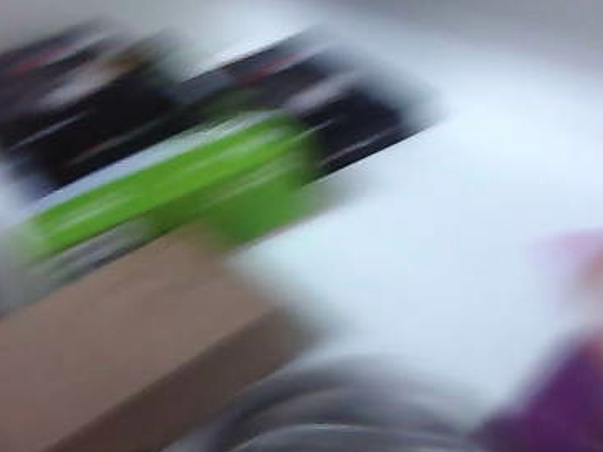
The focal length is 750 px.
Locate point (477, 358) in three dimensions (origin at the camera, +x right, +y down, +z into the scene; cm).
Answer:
(7.6, 5.7, 32.3)

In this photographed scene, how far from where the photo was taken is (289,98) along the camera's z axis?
0.466 m

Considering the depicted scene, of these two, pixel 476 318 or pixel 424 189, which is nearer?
pixel 476 318

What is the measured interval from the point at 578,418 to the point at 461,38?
0.210 metres

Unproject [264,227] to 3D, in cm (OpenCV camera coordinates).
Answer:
(-2.0, 0.1, 39.5)

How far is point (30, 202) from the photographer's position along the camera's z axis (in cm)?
36.0

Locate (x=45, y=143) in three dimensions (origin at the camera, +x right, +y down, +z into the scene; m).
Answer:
(-0.123, -0.040, 0.367)

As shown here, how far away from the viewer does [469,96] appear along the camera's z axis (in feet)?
1.491

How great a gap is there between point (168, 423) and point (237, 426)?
0.093 ft

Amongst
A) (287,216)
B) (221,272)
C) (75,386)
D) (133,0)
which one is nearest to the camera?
(75,386)

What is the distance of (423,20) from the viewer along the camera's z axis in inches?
16.29

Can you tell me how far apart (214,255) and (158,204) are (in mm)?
36

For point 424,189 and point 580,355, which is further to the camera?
point 424,189

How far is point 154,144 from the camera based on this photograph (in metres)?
0.384

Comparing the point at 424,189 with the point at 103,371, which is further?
the point at 424,189

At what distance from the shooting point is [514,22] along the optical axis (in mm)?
357

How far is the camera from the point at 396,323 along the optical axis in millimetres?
344

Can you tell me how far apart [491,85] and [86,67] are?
8.98 inches

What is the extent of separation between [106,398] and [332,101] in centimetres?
24.2

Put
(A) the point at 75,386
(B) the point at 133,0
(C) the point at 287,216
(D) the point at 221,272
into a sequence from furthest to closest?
1. (B) the point at 133,0
2. (C) the point at 287,216
3. (D) the point at 221,272
4. (A) the point at 75,386

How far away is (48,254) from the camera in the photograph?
335mm

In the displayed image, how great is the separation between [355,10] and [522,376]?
249mm

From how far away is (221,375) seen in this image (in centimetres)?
30.7
